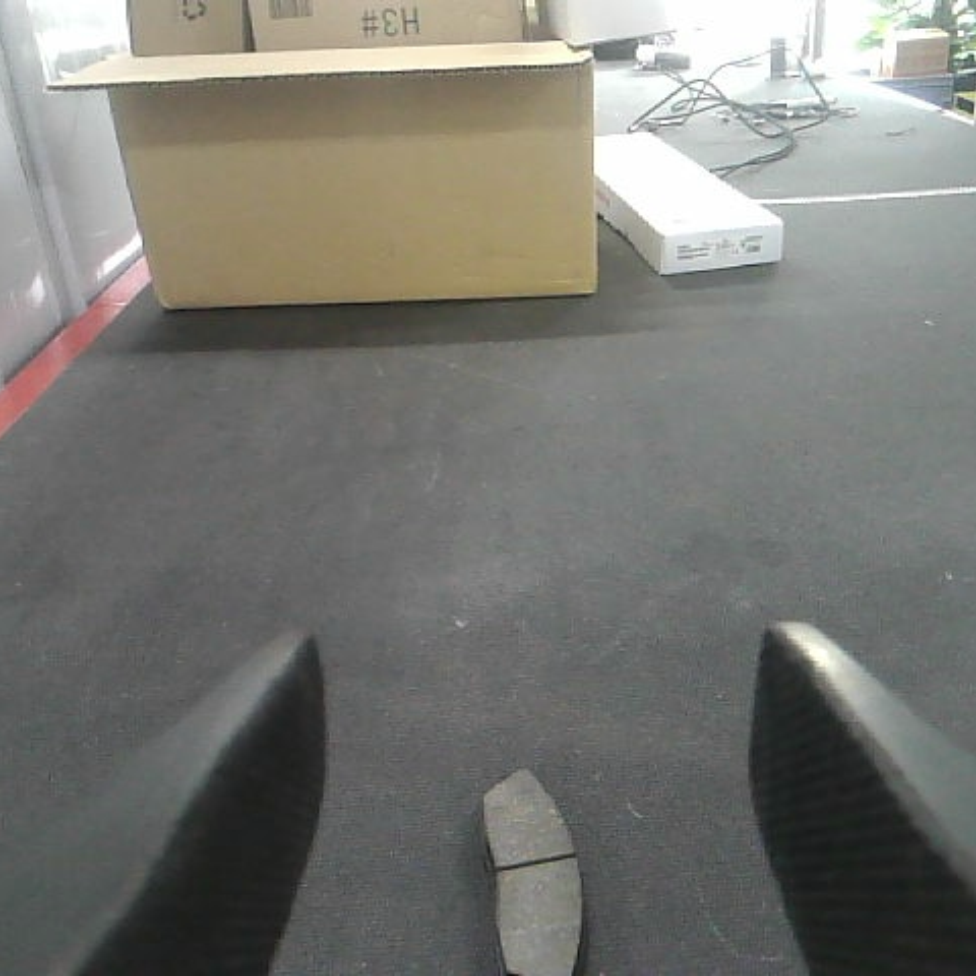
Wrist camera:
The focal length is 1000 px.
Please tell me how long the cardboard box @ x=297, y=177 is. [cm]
I'd put the cardboard box @ x=297, y=177 at 44.5 cm.
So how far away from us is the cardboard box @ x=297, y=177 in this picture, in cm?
Maybe 97.3 cm.
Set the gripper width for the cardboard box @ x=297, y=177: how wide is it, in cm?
Looks like 24.5 cm.
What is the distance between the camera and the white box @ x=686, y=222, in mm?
It's about 1108 mm away.
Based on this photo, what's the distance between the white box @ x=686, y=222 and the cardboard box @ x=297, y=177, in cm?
Estimated: 41.7 cm.
